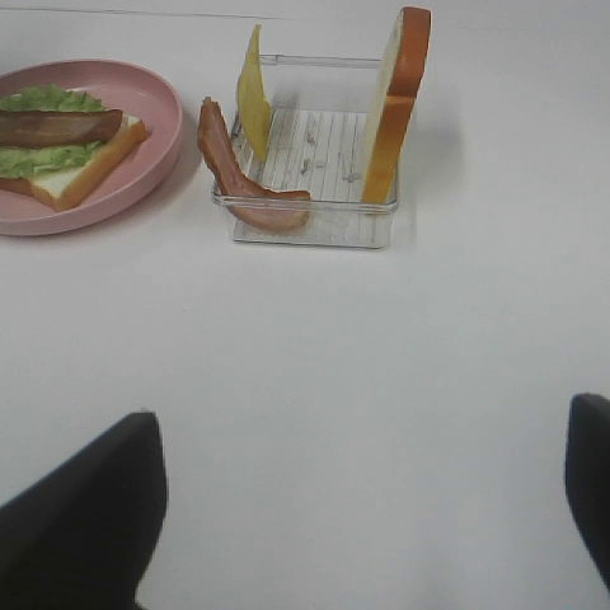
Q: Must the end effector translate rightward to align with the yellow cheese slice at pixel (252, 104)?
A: no
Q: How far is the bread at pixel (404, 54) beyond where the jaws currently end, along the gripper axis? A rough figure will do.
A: About 35 cm, forward only.
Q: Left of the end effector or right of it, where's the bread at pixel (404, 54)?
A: The bread at pixel (404, 54)? right.
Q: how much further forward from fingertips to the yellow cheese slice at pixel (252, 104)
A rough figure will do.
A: I'd say 44 cm.
